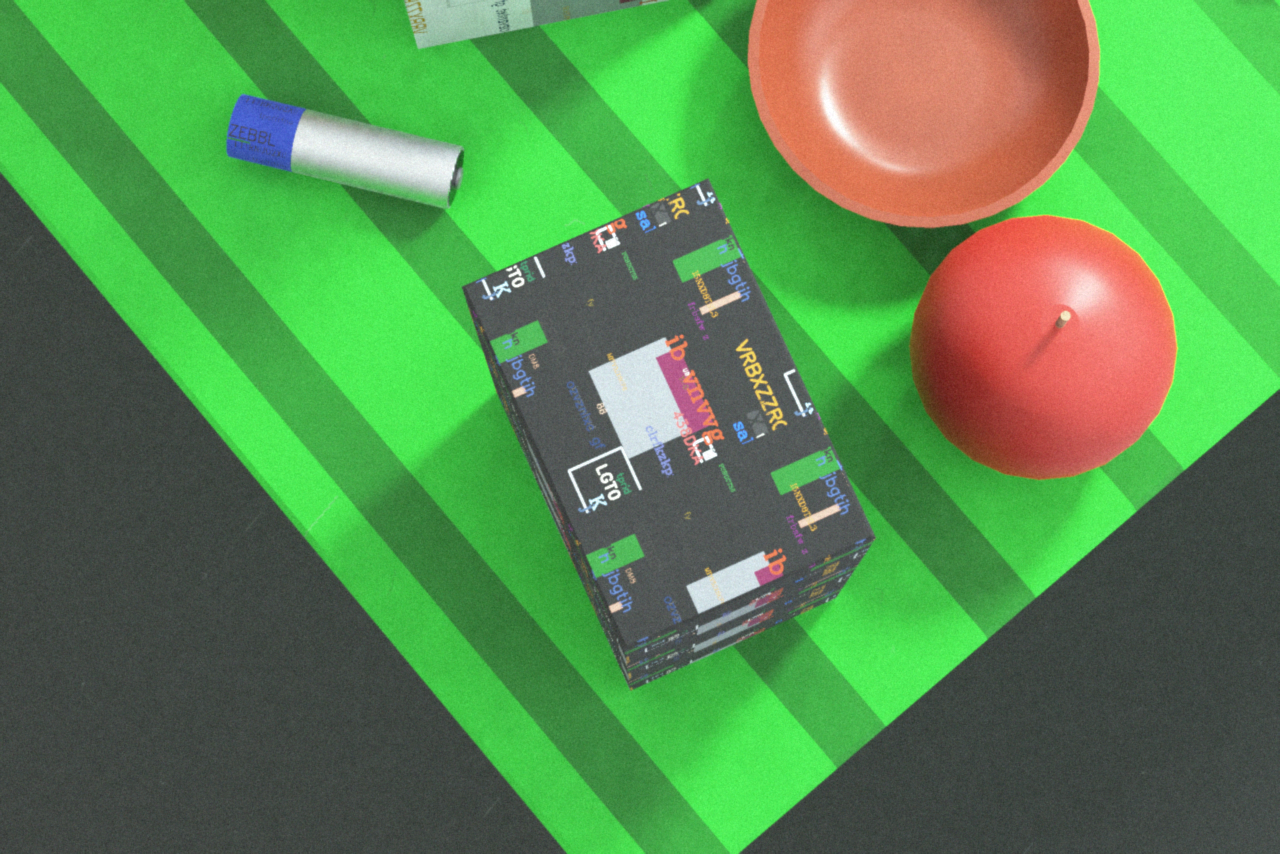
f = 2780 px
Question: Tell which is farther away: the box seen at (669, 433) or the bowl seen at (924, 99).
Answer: Probably the bowl.

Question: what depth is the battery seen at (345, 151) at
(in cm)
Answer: Looks like 78 cm.

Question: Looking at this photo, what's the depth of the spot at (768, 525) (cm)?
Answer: Close to 64 cm.

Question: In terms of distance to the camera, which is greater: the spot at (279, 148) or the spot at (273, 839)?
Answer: The spot at (273, 839) is further.

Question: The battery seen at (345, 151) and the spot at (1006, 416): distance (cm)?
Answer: It comes to 20 cm.

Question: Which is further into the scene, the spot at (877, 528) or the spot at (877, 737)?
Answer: The spot at (877, 737) is deeper.

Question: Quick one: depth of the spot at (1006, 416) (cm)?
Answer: It's 73 cm away.

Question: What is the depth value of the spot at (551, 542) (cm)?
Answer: Depth: 78 cm.

